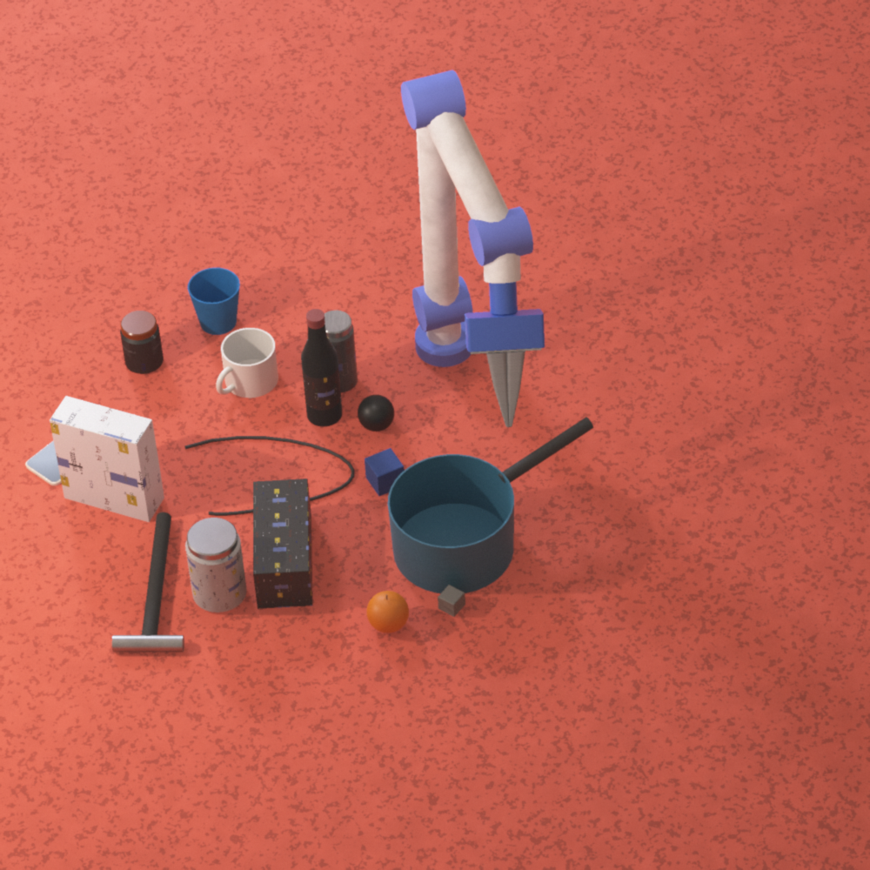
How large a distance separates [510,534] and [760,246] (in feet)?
2.805

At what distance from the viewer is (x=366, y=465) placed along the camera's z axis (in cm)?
488.2

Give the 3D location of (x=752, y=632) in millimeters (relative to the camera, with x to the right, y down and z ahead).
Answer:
(493, 308, 4656)

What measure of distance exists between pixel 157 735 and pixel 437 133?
3.385ft

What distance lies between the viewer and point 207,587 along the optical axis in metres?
4.679

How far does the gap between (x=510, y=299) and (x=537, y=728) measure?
68.8cm

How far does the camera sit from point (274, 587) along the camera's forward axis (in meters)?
4.693

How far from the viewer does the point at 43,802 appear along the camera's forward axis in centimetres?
448.4

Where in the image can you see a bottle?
[320,373]

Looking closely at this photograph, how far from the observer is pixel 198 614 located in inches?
186.04

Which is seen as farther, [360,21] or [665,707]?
[360,21]

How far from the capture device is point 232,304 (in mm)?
5110

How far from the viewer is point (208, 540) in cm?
464.5

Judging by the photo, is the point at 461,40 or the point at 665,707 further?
the point at 461,40

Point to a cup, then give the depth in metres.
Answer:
(215,299), 5.183 metres

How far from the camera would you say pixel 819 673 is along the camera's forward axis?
459.6 cm

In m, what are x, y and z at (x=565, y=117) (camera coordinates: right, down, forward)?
(0.240, -0.584, 5.516)

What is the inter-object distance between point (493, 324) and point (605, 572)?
432 mm
